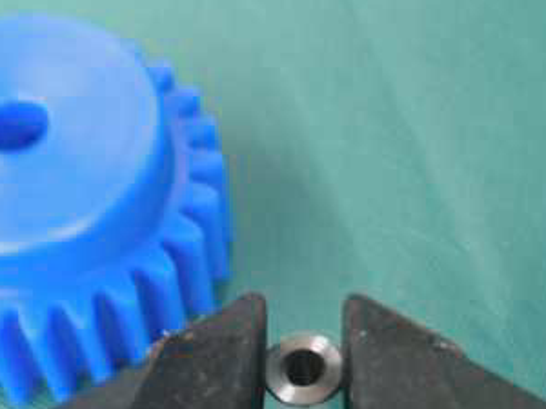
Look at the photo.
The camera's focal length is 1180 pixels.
Out of the shaft at <306, 369> and the spot at <328, 244>, the one further from the camera is the spot at <328, 244>.
Checking the spot at <11, 80> against the spot at <499, 37>, the one with less depth is the spot at <11, 80>.
Along the camera's viewing axis, the spot at <248, 406> is 12.7 cm out.
The segment joining the shaft at <306, 369> and the spot at <328, 244> has a length of 12.1 cm.
The estimated distance from the spot at <499, 37> to the spot at <352, 91> is 4.1 cm.
The distance between the camera and the spot at <352, 91> comes out to 29.2 cm.
